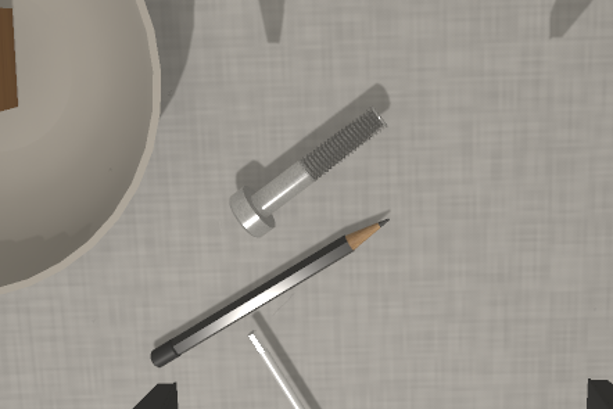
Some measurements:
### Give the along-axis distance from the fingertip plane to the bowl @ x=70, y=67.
13.1 centimeters

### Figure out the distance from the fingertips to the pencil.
13.7 centimeters

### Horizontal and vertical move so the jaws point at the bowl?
12.9 centimeters left / 7.3 centimeters up

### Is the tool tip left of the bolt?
no

